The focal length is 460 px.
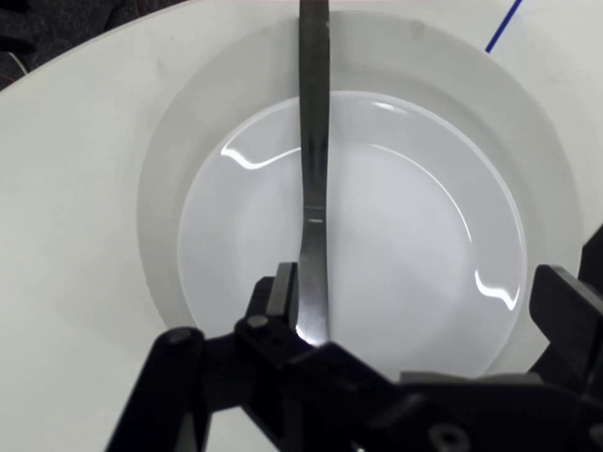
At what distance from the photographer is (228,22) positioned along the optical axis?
25.5cm

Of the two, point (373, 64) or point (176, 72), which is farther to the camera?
point (176, 72)

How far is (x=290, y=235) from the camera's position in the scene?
26.8 centimetres

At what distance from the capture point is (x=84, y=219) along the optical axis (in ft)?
1.02

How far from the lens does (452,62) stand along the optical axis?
0.21m

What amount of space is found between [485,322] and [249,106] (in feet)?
0.57

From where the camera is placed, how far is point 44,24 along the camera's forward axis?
3.626 feet

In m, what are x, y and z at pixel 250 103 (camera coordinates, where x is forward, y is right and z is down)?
(0.248, -0.027, -0.065)

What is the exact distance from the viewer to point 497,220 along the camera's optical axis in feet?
0.75

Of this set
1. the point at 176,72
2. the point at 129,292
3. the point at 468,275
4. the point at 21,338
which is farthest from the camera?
the point at 21,338

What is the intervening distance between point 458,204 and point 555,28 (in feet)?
0.32

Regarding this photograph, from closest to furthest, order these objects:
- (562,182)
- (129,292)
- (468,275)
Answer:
(562,182)
(468,275)
(129,292)

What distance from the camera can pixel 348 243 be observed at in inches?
10.23

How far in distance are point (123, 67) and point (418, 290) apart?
0.702 ft

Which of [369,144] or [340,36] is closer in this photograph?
[340,36]

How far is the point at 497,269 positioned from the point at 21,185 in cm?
29.8

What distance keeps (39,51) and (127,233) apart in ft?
3.40

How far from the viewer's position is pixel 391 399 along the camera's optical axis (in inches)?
3.32

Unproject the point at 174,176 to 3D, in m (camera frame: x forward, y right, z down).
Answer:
(0.266, -0.071, -0.028)

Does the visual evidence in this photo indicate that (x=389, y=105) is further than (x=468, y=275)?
No

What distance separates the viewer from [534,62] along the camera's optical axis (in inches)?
8.83

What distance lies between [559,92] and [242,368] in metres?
0.21

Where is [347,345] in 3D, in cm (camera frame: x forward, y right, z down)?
(27.8, 2.8, 7.3)
